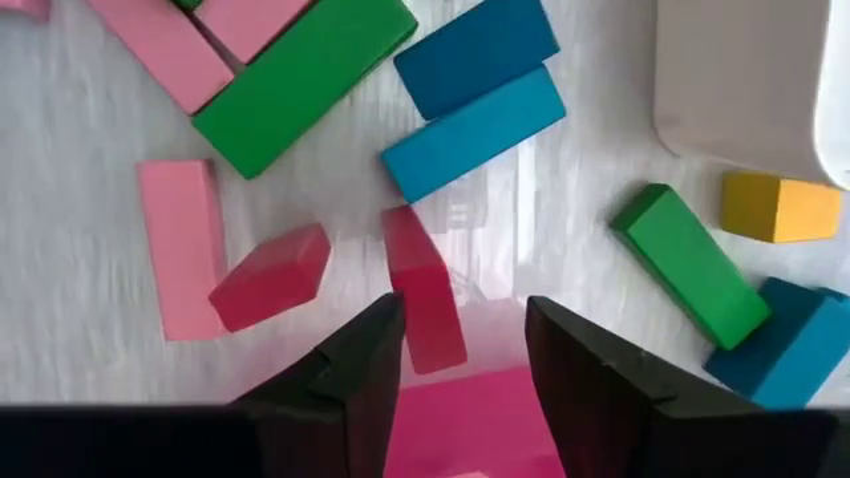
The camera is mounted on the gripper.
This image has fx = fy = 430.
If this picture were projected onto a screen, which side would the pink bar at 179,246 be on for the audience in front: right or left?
left

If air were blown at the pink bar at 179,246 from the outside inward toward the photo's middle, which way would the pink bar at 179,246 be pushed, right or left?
right

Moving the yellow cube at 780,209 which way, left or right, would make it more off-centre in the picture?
right

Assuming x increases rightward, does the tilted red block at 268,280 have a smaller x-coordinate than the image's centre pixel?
yes

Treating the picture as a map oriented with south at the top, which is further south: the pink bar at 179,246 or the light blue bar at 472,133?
the light blue bar

